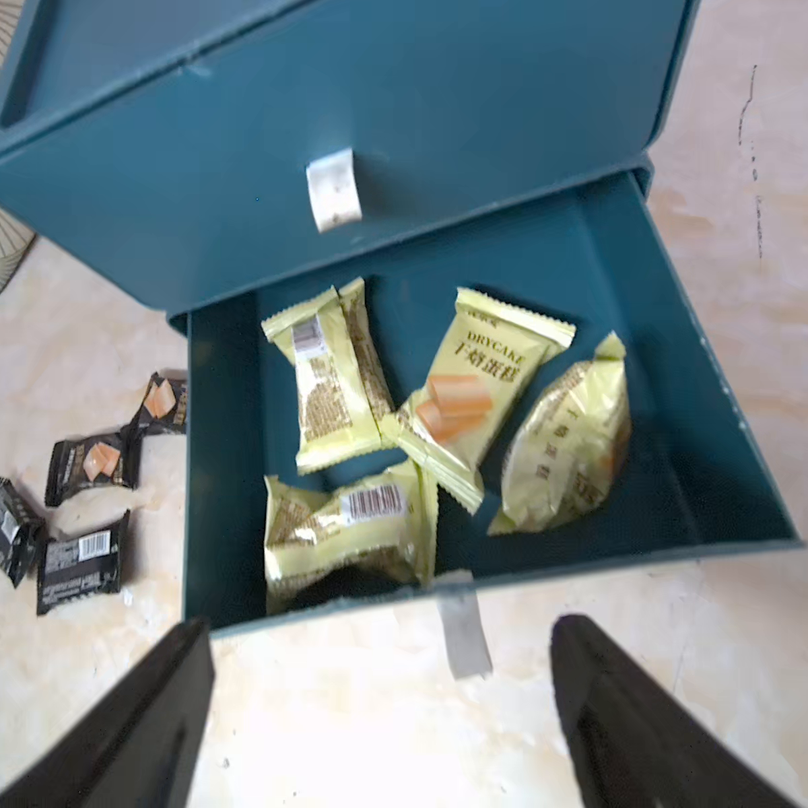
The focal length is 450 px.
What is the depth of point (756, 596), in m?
0.218
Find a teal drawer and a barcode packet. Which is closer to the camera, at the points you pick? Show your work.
Teal drawer: at (571, 256), depth ~ 21.3 cm
Barcode packet: at (369, 526), depth ~ 18.0 cm
Compare the depths: 18.0 < 21.3
Closer: barcode packet
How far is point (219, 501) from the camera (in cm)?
18.8
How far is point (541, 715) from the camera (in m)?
0.228
